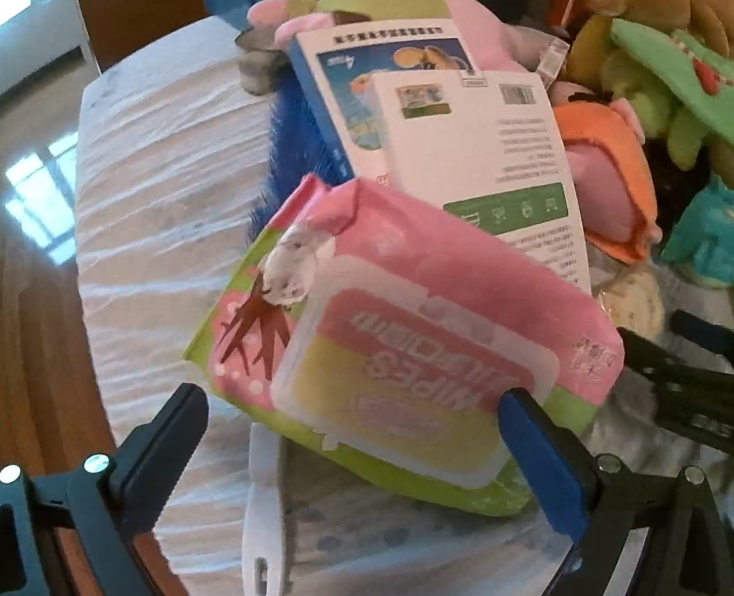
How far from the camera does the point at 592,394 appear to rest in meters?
0.11

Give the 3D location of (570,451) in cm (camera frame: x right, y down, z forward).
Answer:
(5.0, 3.8, 7.2)

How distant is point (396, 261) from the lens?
112 mm

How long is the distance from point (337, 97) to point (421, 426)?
5.54 inches

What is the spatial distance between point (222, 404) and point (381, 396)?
0.292 ft

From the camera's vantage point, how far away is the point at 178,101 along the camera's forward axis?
278 mm

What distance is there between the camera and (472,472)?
12.2 cm

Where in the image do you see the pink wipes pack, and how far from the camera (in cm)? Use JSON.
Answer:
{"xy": [409, 341], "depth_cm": 11.5}

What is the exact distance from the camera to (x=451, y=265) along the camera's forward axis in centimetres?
11.2

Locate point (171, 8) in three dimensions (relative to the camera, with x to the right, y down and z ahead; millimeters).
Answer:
(-811, -1216, 951)

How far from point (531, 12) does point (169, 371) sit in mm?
801

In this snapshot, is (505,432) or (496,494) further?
(496,494)

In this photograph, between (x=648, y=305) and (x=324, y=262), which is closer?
(x=324, y=262)

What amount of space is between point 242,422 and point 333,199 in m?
0.12

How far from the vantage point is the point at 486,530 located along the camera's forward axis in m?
0.14

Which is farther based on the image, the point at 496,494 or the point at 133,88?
the point at 133,88

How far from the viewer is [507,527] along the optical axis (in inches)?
5.57

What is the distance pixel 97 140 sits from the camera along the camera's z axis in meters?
0.25
